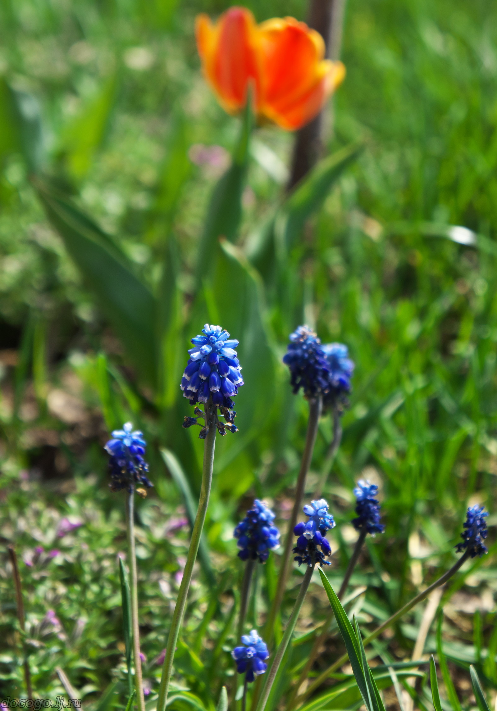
Q1. What depth would a depth sensor at the camera report for the blue flower spike @ (212, 379)? In centimetres, please. Digits only.
A1. 33.5

Q2. What depth would a depth sensor at the camera report for the orange tulip? In centimetres, please. Digits only.
A2. 58.3

Q3. What depth would a depth sensor at the camera report for the point at (78, 219)? In centimetres, please. Digits only.
A3. 56.0

